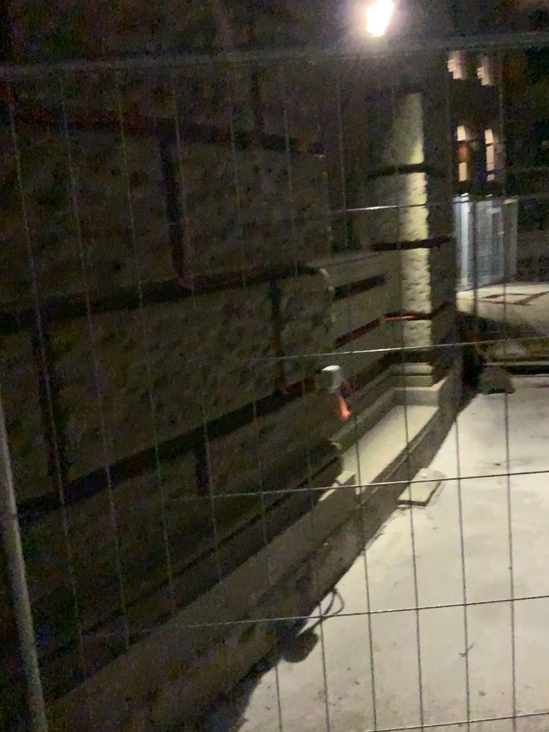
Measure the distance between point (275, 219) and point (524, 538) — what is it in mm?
1902

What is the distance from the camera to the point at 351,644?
8.76ft

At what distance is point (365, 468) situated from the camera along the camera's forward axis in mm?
3810

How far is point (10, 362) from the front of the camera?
5.84 ft

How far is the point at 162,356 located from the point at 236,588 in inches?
38.1

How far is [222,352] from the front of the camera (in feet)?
8.30

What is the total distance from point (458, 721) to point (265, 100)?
2331 millimetres

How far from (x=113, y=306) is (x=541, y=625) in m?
2.00

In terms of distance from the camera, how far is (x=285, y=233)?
288 cm

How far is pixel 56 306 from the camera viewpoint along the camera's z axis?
194cm

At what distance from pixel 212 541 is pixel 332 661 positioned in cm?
100

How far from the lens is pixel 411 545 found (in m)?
2.44

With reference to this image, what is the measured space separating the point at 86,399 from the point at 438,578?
77.9 inches

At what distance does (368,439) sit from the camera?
13.8 ft

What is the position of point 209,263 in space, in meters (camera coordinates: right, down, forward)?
(-0.23, -0.36, 2.43)

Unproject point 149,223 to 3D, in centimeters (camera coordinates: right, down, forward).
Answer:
(-37, -42, 209)

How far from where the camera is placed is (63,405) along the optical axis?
6.29 feet

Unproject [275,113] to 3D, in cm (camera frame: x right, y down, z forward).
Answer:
(0, -103, 287)
